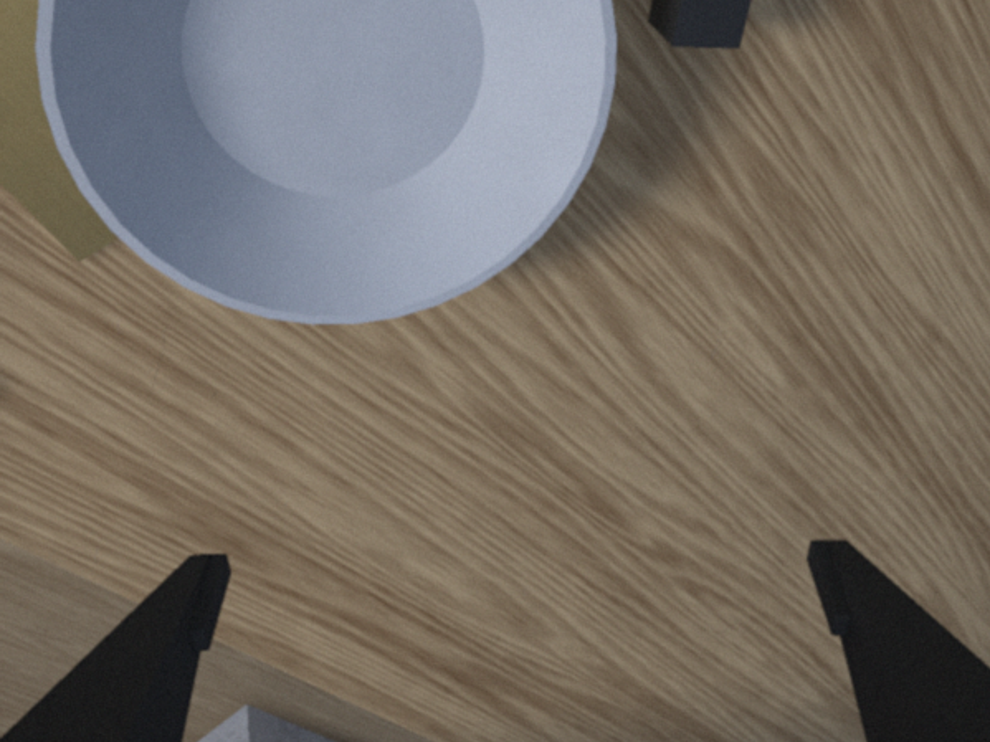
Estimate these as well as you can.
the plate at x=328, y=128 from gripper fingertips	167 mm
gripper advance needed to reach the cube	166 mm
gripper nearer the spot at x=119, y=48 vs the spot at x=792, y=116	The spot at x=119, y=48
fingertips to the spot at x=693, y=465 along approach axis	200 mm
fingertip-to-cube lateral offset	50 mm to the right
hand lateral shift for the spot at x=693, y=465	71 mm to the right
